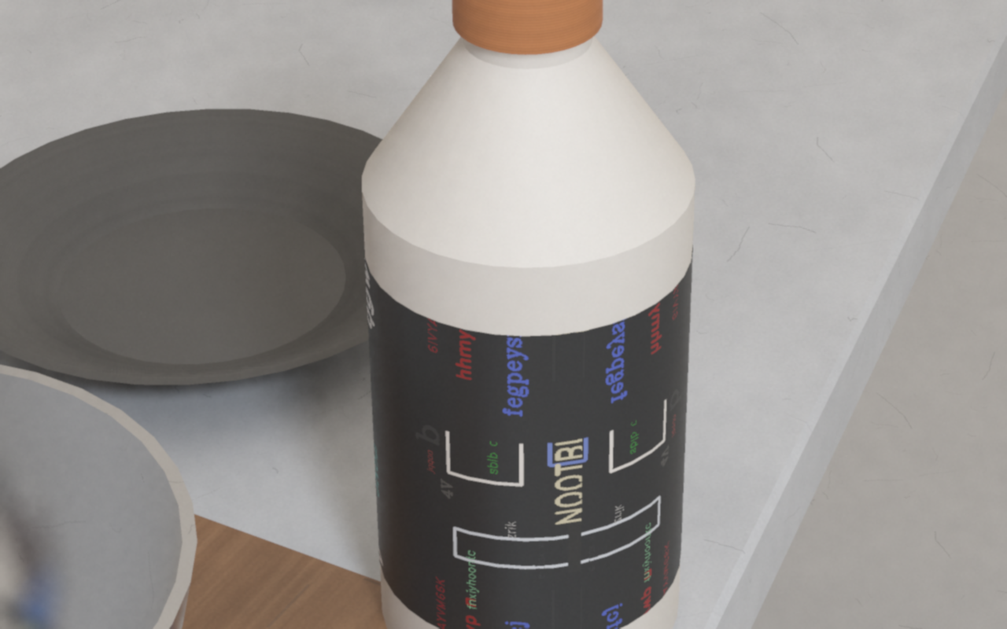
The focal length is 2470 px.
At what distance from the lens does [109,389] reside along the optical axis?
2.123ft

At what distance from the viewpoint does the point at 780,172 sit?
737 millimetres

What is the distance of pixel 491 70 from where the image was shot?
485mm

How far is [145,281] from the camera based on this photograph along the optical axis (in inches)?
26.88

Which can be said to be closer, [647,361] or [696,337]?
[647,361]

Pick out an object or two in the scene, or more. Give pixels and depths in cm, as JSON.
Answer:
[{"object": "plate", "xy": [186, 247], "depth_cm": 69.7}]

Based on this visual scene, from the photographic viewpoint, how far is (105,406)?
544mm

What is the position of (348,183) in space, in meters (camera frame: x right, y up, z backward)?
(-0.044, 0.038, -0.709)

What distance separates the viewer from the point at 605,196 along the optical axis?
487mm

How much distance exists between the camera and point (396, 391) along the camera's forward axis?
0.52 meters

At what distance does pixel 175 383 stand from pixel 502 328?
0.15 m

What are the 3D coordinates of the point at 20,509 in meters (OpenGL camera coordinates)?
(-0.110, -0.044, -0.560)

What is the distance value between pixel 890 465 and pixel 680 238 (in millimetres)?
1180

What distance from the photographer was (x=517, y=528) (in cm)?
52.0

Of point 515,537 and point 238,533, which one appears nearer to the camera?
point 515,537

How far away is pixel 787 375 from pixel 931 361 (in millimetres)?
1131

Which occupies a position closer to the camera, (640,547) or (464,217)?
(464,217)

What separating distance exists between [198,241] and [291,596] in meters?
0.15
